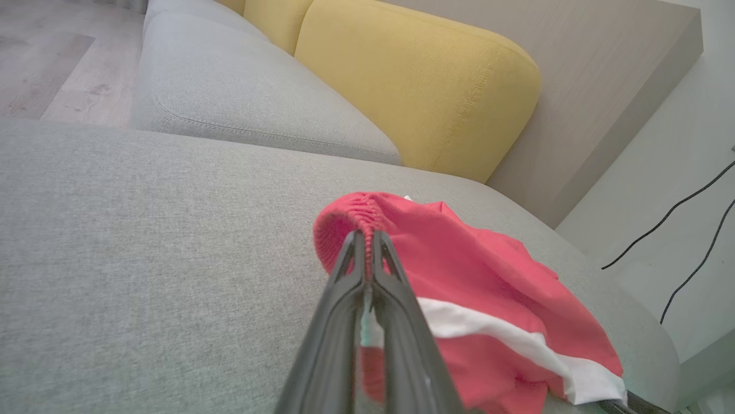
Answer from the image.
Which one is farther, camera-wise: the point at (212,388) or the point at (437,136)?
the point at (437,136)
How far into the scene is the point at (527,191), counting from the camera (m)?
0.843 m
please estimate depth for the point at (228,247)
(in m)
0.192 m
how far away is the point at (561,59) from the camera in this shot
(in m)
0.766 m
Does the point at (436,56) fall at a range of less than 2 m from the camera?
yes
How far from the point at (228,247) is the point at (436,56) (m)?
0.743 m
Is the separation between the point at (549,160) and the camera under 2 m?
yes
